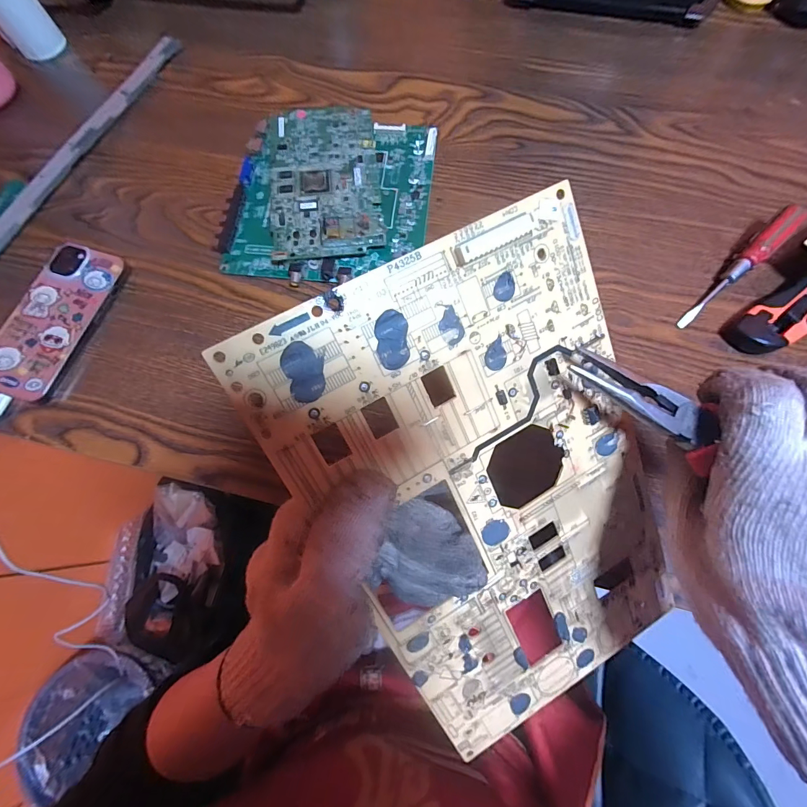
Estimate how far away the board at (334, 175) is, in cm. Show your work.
Opposite edges: (327, 107), (327, 257)
Physical size ≈ 14.4 cm
Apparent size = 257 - 107 = 150 px
Focal length ≈ 380 px
Depth = focal length × physical size / apparent size = 380 × 14.4 / 150 = 36.5 cm
